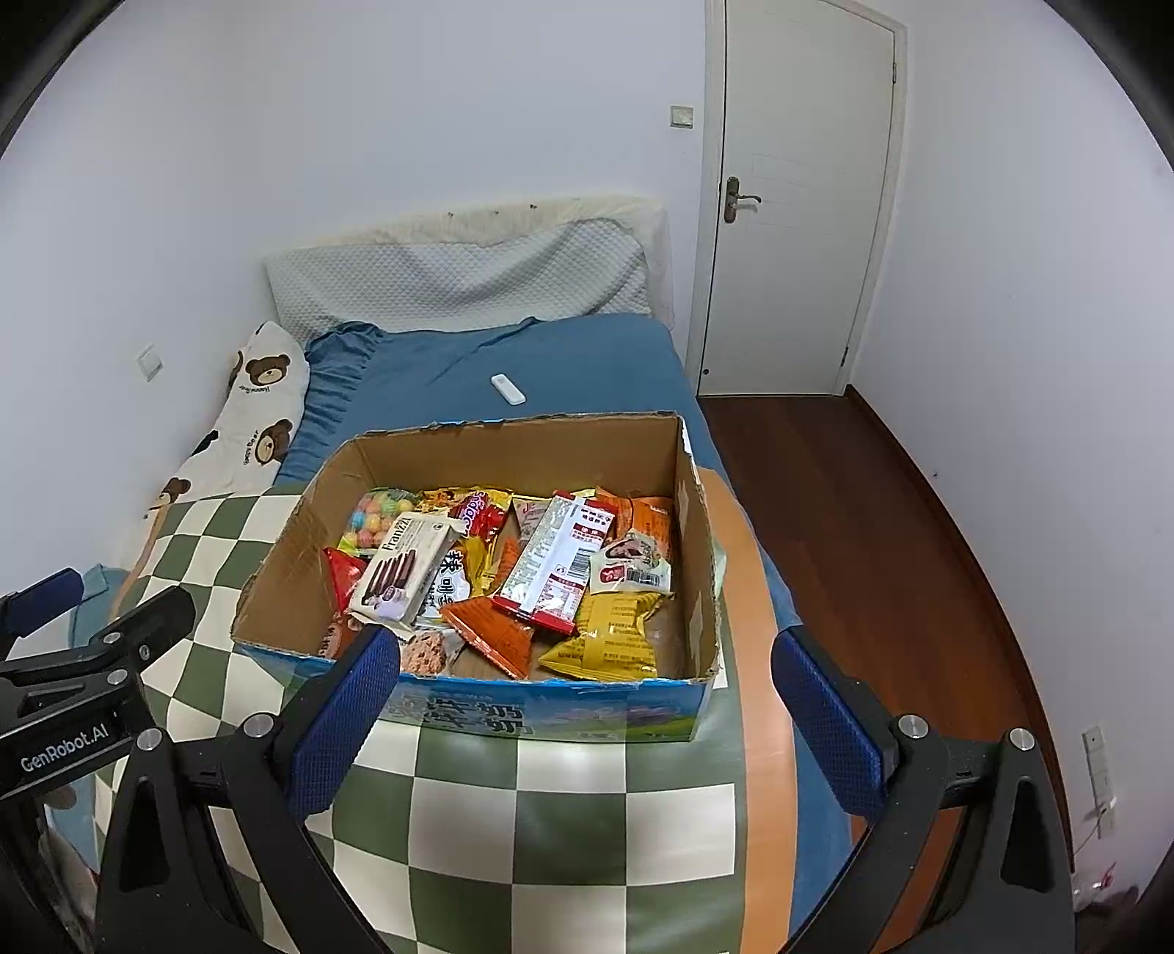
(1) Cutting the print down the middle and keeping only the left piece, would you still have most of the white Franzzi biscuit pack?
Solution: Yes
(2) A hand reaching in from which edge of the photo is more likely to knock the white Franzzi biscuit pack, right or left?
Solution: Left
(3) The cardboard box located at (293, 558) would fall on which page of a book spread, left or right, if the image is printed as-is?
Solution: Left
